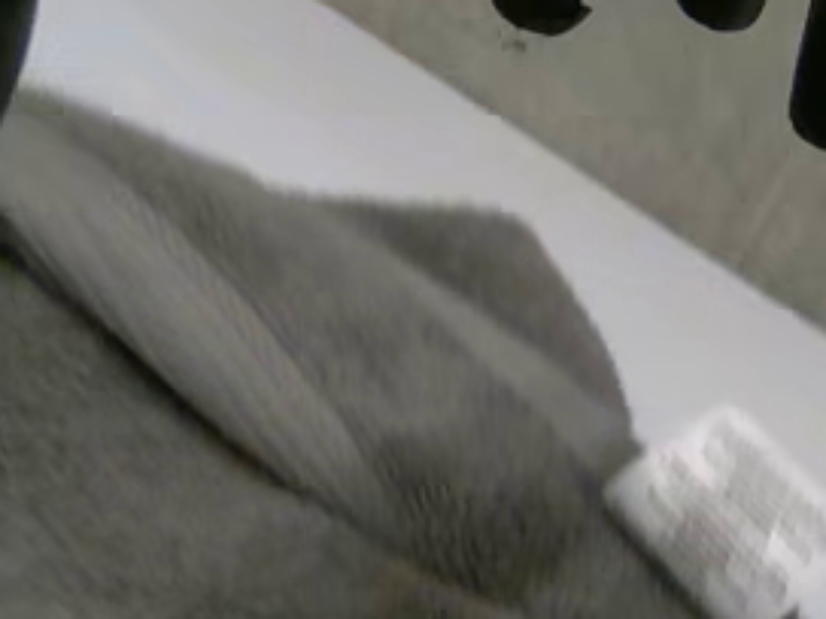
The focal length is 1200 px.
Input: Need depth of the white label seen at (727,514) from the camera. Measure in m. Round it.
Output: 0.26 meters
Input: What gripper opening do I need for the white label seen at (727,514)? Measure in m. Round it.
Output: 0.04 meters
